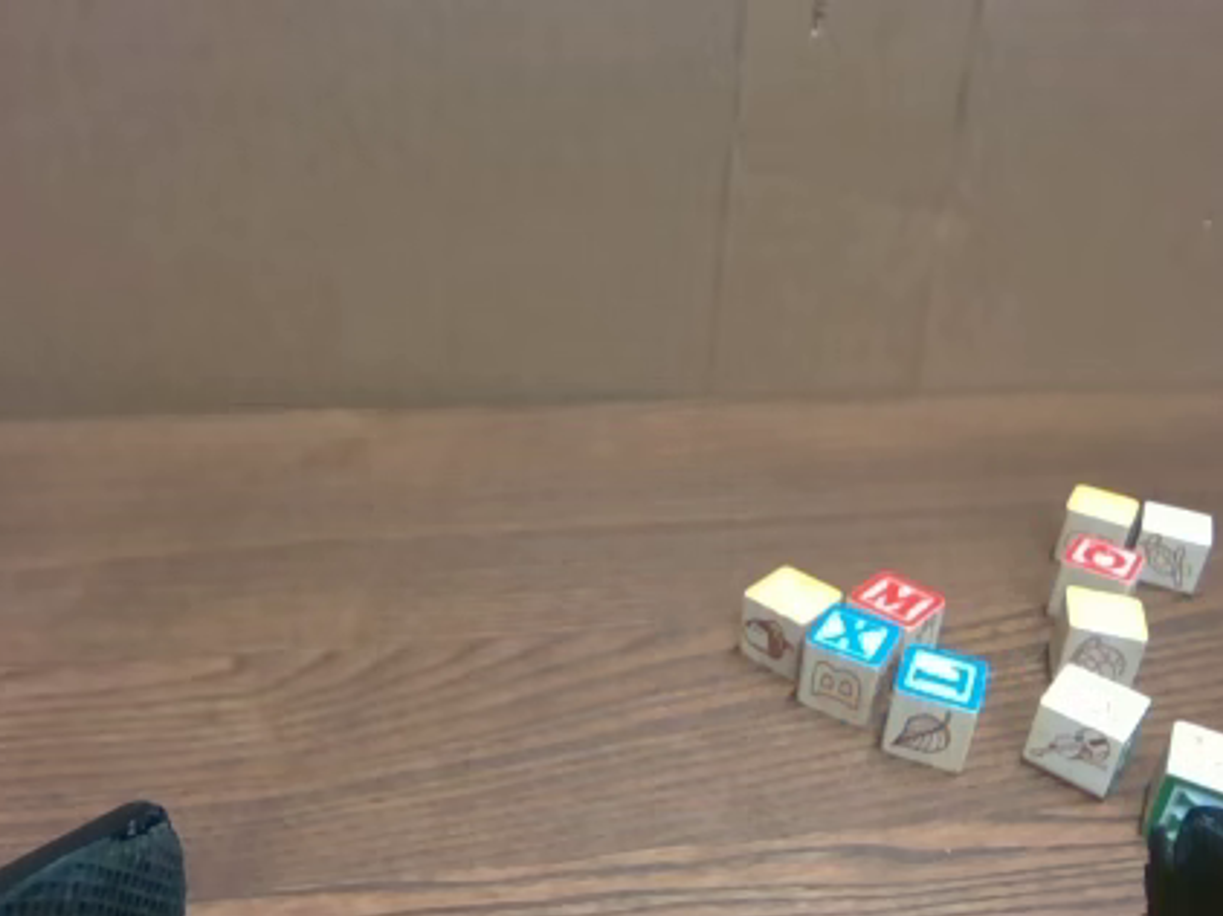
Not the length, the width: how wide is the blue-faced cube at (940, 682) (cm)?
2.9 cm
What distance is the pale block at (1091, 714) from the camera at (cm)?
32.7 cm
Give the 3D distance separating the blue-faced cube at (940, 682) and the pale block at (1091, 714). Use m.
0.052 m
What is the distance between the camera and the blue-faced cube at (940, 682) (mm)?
337 mm
